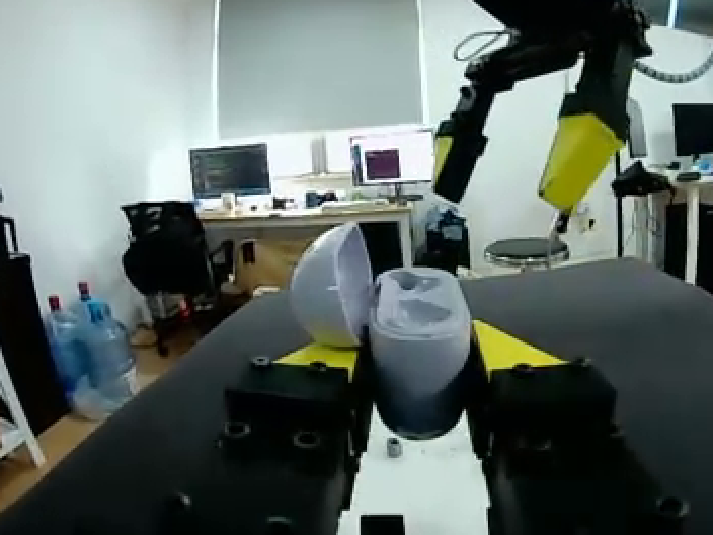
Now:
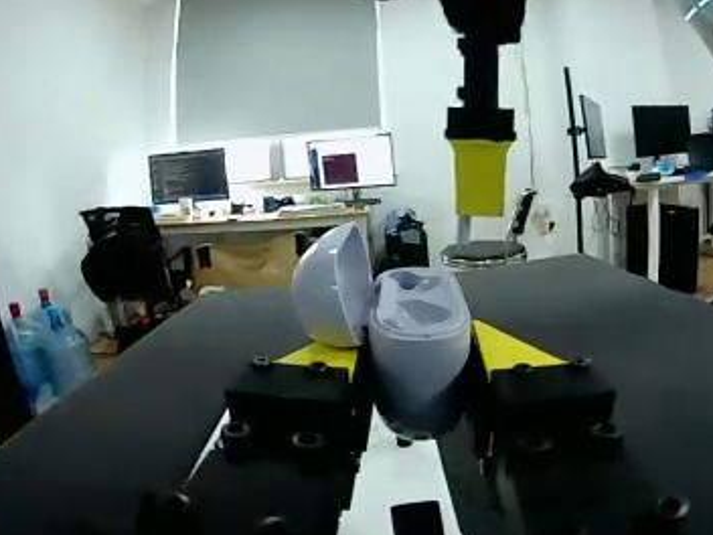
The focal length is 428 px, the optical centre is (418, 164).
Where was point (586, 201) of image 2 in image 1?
[626, 200]
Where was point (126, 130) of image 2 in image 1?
[167, 125]
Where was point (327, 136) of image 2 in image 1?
[369, 132]
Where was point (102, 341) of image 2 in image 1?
[140, 332]
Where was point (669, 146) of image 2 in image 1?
[708, 145]
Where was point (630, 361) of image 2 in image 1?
[682, 367]
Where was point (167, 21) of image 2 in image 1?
[206, 16]
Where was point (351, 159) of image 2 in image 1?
[394, 154]
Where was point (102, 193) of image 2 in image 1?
[143, 187]
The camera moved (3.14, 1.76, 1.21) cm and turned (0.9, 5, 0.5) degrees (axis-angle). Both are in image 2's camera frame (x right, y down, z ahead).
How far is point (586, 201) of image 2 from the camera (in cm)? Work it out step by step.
Same point in image 1: (626, 200)
Lens distortion: too large to triangulate
Depth ≈ 284.6 cm
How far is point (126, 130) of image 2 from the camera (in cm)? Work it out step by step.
Same point in image 1: (167, 125)
Lens distortion: too large to triangulate
Depth ≈ 248.8 cm
